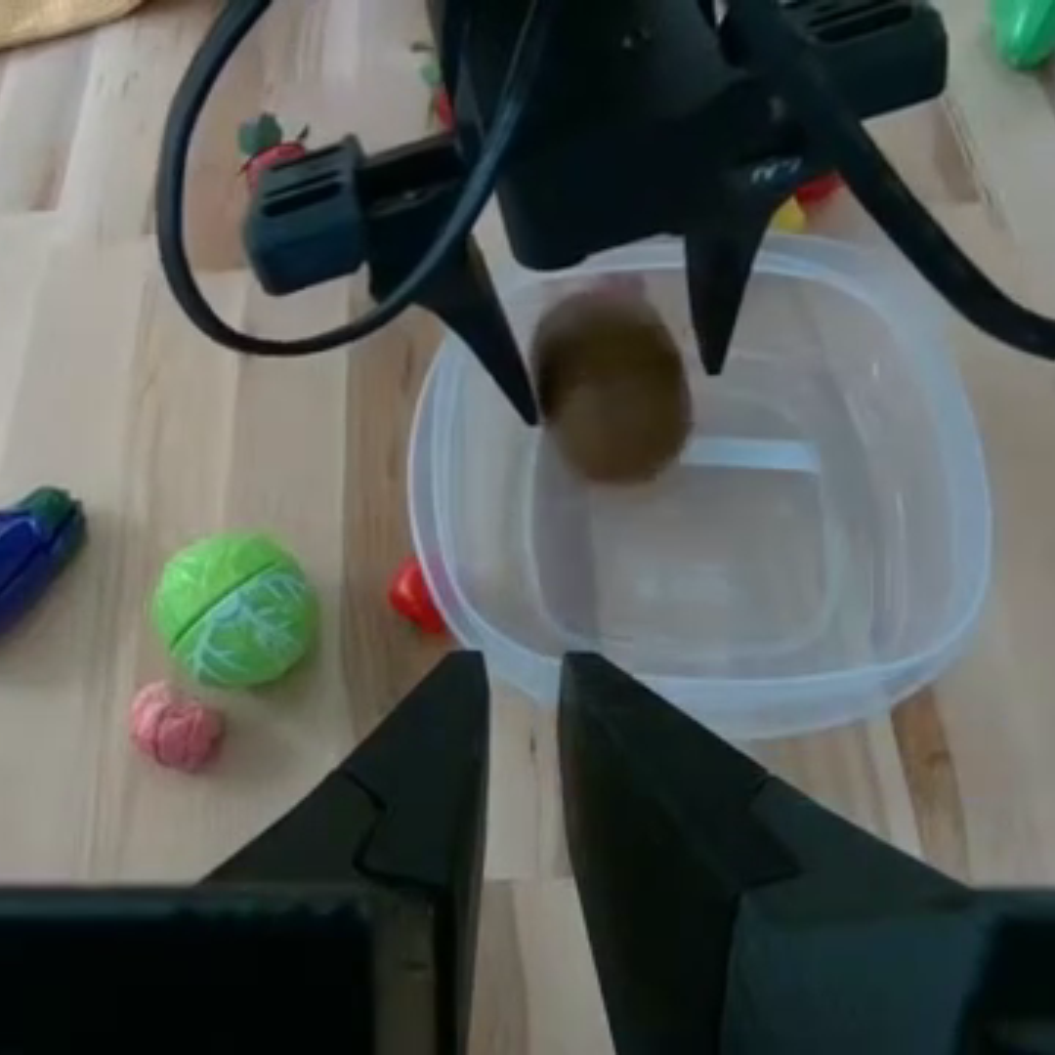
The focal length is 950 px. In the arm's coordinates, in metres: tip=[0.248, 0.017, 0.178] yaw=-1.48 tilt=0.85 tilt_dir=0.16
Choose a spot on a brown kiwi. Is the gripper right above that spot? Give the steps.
Brown kiwi: at (605, 353)
Going straight down, the gripper lands at: (543, 915)
Error right in the image ≈ 0.026 m
Error up in the image ≈ 0.159 m
Image right, in the arm's axes = (cos(yaw), sin(yaw)) = (cos(-1.48), sin(-1.48)) = (0.091, -0.996)
Image up, in the arm's axes = (-sin(yaw), cos(yaw)) = (0.996, 0.091)
Move = error right × image right + error up × image up = 0.026 × (0.091, -0.996) + 0.159 × (0.996, 0.091) = (0.161, -0.011) m
New position = tip + move = (0.248, 0.017) + (0.161, -0.011) = (0.409, 0.006) m
Length of the move = √(0.161² + (-0.011)²) = 0.161 m
Lined up (within 0.02 m)? 0.161 ≥ 0.02, so no
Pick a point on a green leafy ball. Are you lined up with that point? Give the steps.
Green leafy ball: at (232, 599)
Going straight down, the gripper lands at: (543, 915)
Error right in the image ≈ -0.092 m
Error up in the image ≈ 0.087 m
Image right, in the arm's axes = (cos(yaw), sin(yaw)) = (cos(-1.48), sin(-1.48)) = (0.091, -0.996)
Image up, in the arm's axes = (-sin(yaw), cos(yaw)) = (0.996, 0.091)
Move = error right × image right + error up × image up = -0.092 × (0.091, -0.996) + 0.087 × (0.996, 0.091) = (0.078, 0.100) m
New position = tip + move = (0.248, 0.017) + (0.078, 0.100) = (0.326, 0.117) m
Length of the move = √(0.078² + 0.100²) = 0.127 m
Lined up (within 0.02 m)? 0.127 ≥ 0.02, so no
